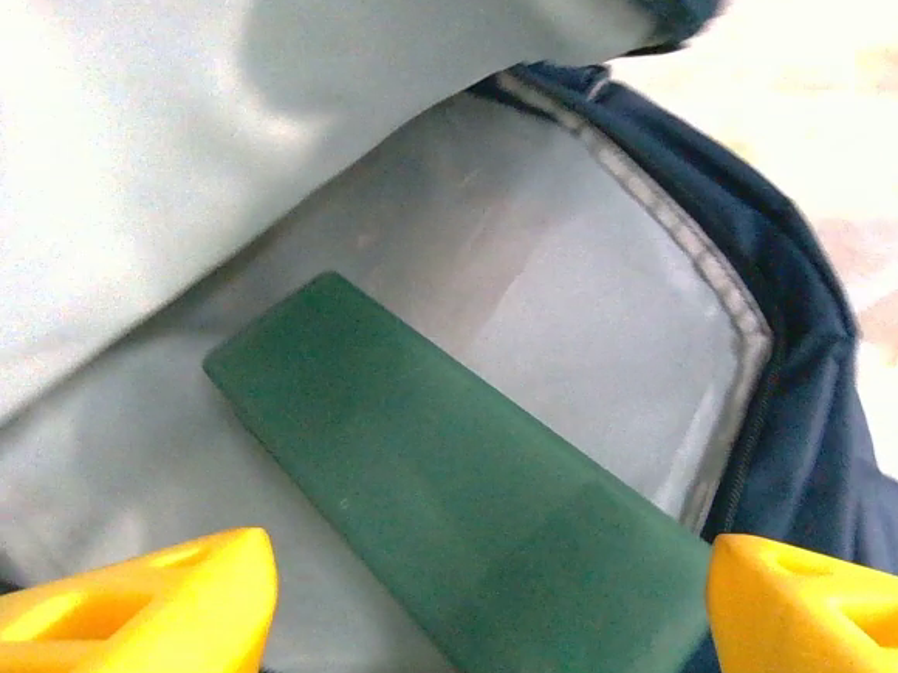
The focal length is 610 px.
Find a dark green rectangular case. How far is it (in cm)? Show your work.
Position in the image: (551, 584)
Endpoints: (389, 587), (520, 409)
Size in the image = √((520 − 389)² + (587 − 409)²) = 221 px
Actual size ≈ 6.4 cm
Distance = focal length × actual size ÷ size in the image = 610 × 6.4 ÷ 221 = 17.7 cm
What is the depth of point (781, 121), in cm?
34.9
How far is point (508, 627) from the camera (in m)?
0.158
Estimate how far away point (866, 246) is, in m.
0.302
